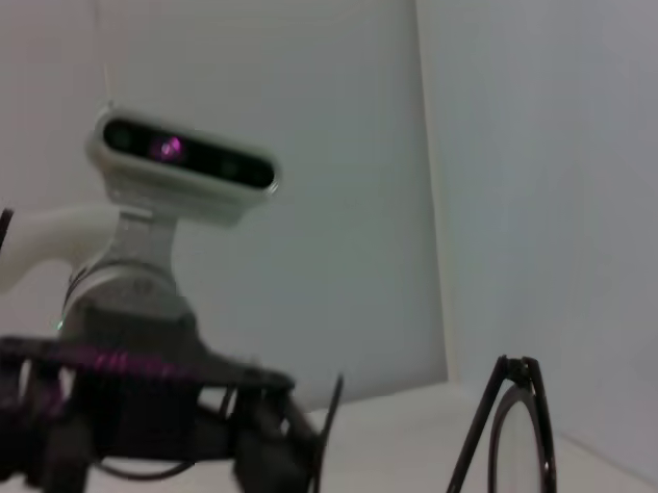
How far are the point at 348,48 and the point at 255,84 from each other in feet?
0.375

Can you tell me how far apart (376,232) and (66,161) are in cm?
33.7

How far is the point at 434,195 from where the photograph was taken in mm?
741

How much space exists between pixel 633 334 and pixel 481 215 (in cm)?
20.7

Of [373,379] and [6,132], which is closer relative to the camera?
[6,132]

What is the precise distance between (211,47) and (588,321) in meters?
0.455

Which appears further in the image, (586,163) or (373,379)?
(373,379)

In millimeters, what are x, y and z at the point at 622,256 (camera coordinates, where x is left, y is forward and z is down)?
(-237, 512, 8)

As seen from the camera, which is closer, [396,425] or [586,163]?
[586,163]

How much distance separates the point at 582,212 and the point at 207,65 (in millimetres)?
396

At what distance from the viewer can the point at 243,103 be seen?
2.210 ft

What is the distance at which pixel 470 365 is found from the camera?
2.352 feet

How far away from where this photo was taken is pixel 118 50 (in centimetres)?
63.3

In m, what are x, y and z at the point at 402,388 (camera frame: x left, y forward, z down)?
(-0.088, 0.755, 0.170)

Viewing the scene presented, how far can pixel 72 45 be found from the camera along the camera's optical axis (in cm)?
62.1

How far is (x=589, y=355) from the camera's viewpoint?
0.554 metres

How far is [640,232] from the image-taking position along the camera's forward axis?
493 mm

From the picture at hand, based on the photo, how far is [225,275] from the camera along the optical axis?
685 millimetres

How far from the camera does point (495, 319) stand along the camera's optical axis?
66.7 centimetres

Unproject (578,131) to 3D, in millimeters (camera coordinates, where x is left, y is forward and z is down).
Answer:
(-213, 540, -98)

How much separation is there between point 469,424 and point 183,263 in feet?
1.127
